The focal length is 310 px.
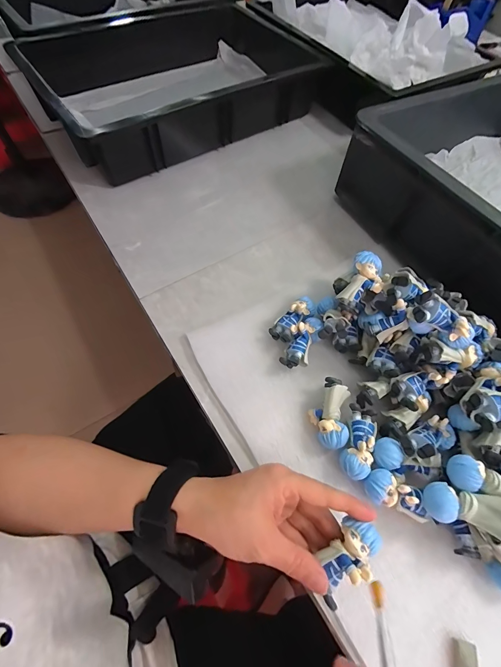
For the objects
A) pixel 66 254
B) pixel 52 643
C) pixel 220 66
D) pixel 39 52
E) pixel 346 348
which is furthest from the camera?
pixel 66 254

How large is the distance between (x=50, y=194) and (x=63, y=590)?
1782 mm

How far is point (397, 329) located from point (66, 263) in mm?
1669

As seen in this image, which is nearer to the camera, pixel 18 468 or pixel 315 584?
pixel 315 584

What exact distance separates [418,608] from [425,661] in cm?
2.9

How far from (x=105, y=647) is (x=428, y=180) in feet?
1.671

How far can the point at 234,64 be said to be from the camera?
2.084 feet

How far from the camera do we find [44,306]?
1.625 meters

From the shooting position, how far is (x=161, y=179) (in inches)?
18.90

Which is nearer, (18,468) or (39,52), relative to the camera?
(18,468)

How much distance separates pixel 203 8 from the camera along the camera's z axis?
571 millimetres

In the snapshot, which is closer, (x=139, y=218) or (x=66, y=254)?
(x=139, y=218)

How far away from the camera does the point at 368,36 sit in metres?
0.487

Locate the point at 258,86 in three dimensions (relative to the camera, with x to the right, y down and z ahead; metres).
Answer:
(0.013, -0.383, 0.446)

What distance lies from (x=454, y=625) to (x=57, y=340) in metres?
1.914

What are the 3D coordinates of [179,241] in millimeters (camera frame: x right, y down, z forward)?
(-99, -132, 426)

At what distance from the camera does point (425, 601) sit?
0.835 ft

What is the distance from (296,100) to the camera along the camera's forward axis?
51.3 cm

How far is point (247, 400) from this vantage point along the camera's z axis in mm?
320

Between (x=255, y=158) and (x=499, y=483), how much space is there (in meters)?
0.544

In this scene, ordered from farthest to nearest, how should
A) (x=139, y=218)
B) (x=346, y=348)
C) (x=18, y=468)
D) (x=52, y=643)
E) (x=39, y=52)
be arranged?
(x=39, y=52)
(x=139, y=218)
(x=346, y=348)
(x=18, y=468)
(x=52, y=643)

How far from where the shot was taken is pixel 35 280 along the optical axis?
5.141 feet

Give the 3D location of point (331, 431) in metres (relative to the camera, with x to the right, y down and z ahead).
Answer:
(0.074, 0.087, 0.286)
